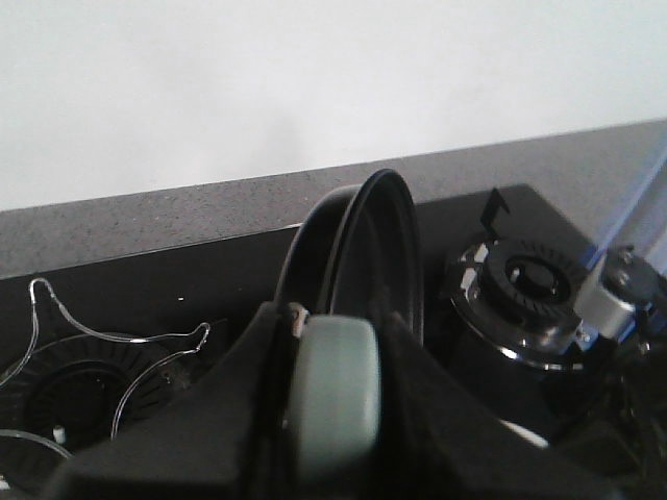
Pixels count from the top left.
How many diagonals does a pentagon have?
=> A pentagon has five diagonals.
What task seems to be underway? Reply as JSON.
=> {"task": "moving or tilting a pan over a stove"}
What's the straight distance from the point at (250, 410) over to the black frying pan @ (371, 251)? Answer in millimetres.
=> 171
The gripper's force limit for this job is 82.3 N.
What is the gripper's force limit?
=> The gripper's force limit is 82.3 N.
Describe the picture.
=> A dark round pan is tilted up over a black gas stove on a speckled grey counter, with a blurry pale green object in front.
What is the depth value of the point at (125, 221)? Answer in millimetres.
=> 549
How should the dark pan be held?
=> Grip it firmly by the handle and keep it steady, since its metal may be hot.
